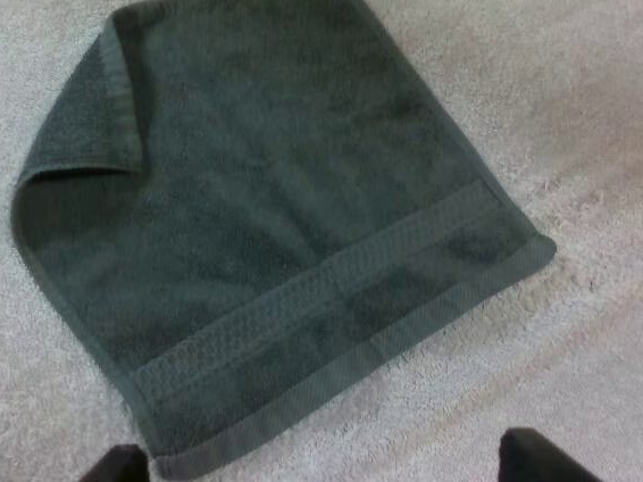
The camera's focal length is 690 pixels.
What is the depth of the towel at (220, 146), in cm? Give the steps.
True size ≈ 25.6 cm
Opposite edges: (131, 6), (367, 374)
Apparent size = √((367 − 131)² + (374 − 6)²) = 437 px
Depth = focal length × true size ÷ apparent size = 690 × 25.6 ÷ 437 = 40.4 cm
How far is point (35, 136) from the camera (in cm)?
38.0
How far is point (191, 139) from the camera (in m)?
0.399
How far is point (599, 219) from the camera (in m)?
0.438
